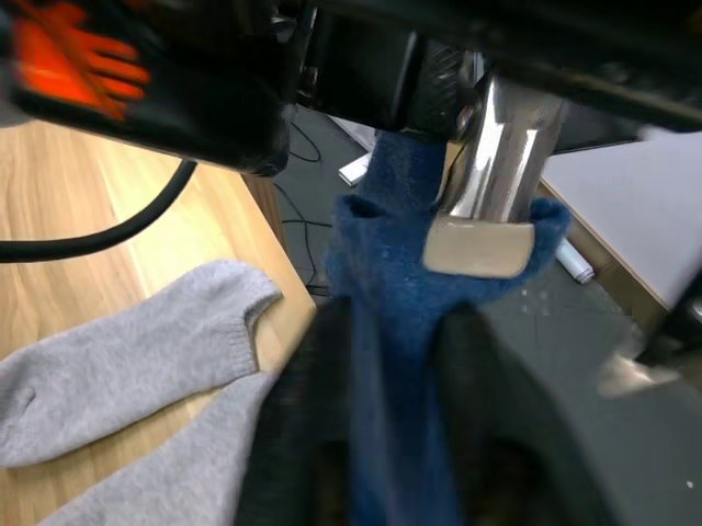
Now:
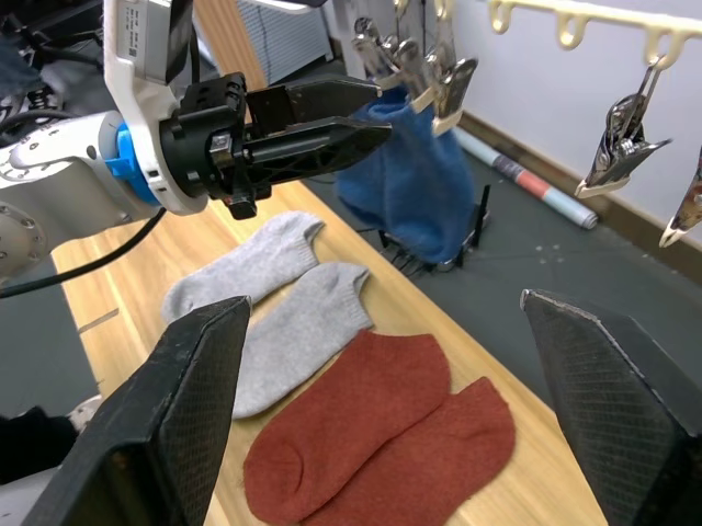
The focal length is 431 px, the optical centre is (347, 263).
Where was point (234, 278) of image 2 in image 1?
[117, 363]
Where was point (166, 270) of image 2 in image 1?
[17, 312]
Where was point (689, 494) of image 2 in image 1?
on the gripper
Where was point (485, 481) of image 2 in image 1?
out of view
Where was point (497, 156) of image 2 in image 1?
hidden
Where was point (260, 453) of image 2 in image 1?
out of view
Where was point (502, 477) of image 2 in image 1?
out of view
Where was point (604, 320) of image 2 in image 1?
on the gripper
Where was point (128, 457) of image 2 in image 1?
on the gripper
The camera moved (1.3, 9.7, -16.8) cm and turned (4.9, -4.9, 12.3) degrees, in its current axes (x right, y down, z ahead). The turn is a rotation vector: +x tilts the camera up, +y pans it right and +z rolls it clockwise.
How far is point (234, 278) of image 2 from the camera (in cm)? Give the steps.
In image 1: (117, 363)
Lens distortion: small
Corrected for the turn = (117, 363) rotated by (-4.9, 4.9, -12.3) degrees = (186, 441)
Disparity in y = 441 - 278 = 163 px
Pixels from centre = 441 - 263 = 178 px
Depth = (focal length * move down - pixels from centre * move ahead) / disparity = (431 * 9.7 - 178 * (-16.8)) / 163 = (4180.7 - (-2990.4)) / 163 = 7171.1 / 163 = 44.0 cm
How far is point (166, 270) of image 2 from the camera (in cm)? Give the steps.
In image 1: (17, 312)
Lens distortion: small
Corrected for the turn = (17, 312) rotated by (-4.9, 4.9, -12.3) degrees = (87, 409)
Disparity in y = 409 - 270 = 139 px
Pixels from centre = 409 - 263 = 146 px
Depth = (focal length * move down - pixels from centre * move ahead) / disparity = (431 * 9.7 - 146 * (-16.8)) / 139 = (4180.7 - (-2452.8)) / 139 = 6633.5 / 139 = 47.7 cm
